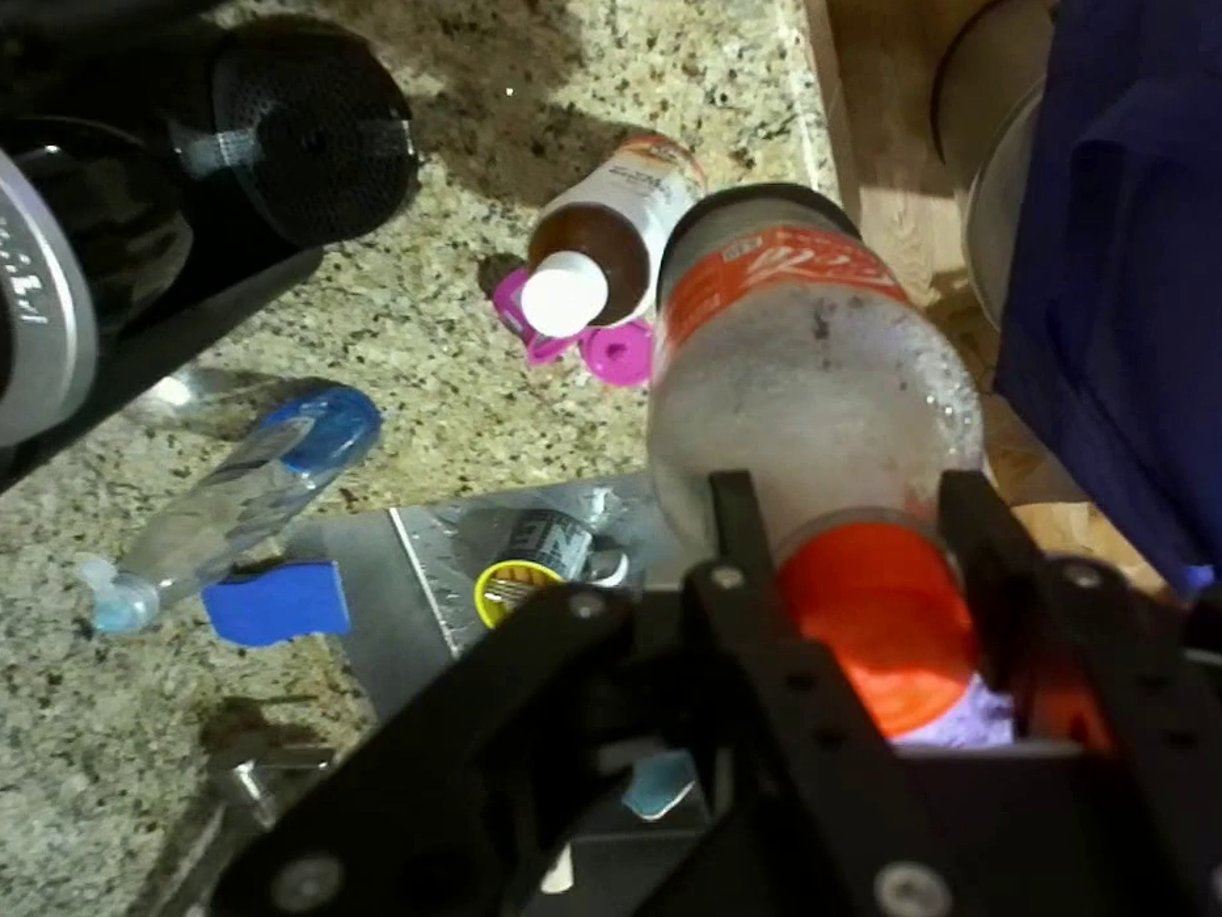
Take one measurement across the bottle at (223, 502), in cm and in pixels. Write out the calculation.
True size ≈ 5.5 cm
Endpoints: (203, 477), (256, 544)
Size in the image = sqrt((256 - 203)^2 + (544 - 477)^2) = 85 px
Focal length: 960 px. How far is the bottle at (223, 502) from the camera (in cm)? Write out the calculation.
Distance from the camera = focal length * true size / size in the image = 960 * 5.5 / 85 = 62.1 cm
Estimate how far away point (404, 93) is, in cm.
58.2
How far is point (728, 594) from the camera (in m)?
0.123
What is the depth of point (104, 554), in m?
0.799
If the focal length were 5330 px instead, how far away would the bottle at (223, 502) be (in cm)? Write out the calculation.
Distance from the camera = focal length * true size / size in the image = 5330 * 5.5 / 85 = 344.9 cm
